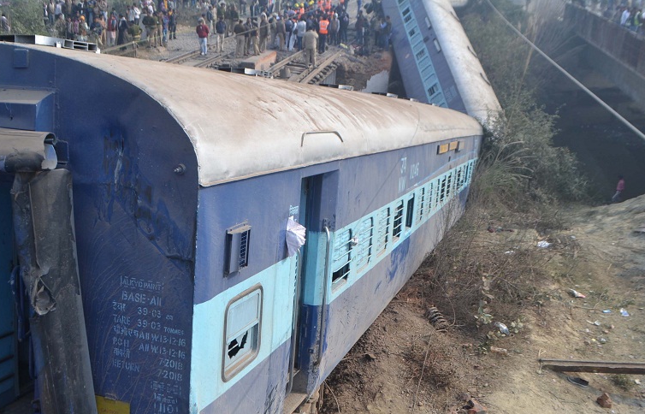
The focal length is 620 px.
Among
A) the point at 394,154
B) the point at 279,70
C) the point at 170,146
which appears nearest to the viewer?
the point at 170,146

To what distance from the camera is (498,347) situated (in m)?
8.55

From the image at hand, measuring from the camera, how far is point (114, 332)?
11.7 ft

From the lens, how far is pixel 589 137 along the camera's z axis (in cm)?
2805

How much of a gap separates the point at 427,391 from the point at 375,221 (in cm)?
220

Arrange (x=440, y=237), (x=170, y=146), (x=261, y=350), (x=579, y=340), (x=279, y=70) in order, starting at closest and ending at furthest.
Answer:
(x=170, y=146)
(x=261, y=350)
(x=579, y=340)
(x=440, y=237)
(x=279, y=70)

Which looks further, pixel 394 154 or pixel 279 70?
pixel 279 70

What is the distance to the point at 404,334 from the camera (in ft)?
27.4

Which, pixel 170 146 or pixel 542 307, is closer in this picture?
pixel 170 146

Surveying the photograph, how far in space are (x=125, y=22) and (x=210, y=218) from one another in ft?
63.1

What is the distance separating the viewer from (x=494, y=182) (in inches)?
539

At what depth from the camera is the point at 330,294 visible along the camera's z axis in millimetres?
5469

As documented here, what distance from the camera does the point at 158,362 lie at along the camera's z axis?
3456 millimetres

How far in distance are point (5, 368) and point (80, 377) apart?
4.59 ft

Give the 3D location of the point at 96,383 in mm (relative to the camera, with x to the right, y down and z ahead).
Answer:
(-1299, 1015, 3622)

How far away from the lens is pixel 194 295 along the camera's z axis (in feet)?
11.0

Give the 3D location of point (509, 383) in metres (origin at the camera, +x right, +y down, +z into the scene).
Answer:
(2.29, 2.16, 7.63)

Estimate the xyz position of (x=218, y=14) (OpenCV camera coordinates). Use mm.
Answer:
(-3987, -7410, 23836)

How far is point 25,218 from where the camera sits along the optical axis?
3191 millimetres

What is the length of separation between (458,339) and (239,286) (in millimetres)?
5579

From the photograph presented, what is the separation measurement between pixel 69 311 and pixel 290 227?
1.61m

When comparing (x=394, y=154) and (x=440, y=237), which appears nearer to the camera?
(x=394, y=154)

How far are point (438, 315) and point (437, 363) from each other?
4.81 ft
